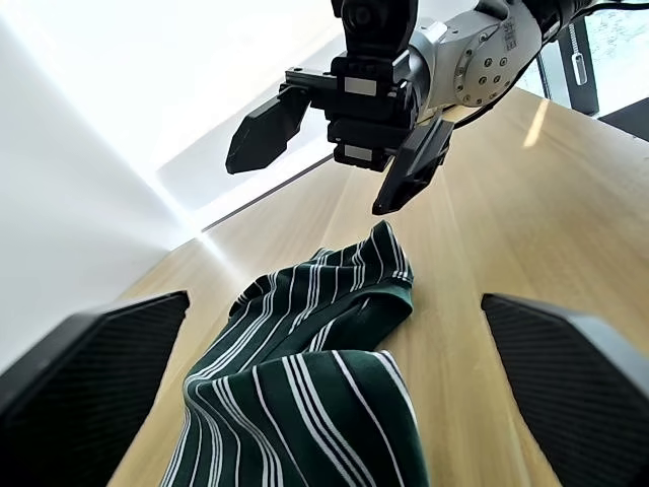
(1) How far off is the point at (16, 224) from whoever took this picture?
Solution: Approx. 63.4 cm.
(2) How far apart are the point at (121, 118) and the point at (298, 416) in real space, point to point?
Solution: Approx. 98.8 cm.
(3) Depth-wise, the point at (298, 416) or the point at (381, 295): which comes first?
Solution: The point at (298, 416).
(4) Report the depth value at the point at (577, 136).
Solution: Approx. 26.3 cm.
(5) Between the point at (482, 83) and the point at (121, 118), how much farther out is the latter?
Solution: Approx. 56.1 cm.
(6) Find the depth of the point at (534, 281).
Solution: Approx. 17.2 cm.
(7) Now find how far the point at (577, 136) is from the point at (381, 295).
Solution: Approx. 22.6 cm.
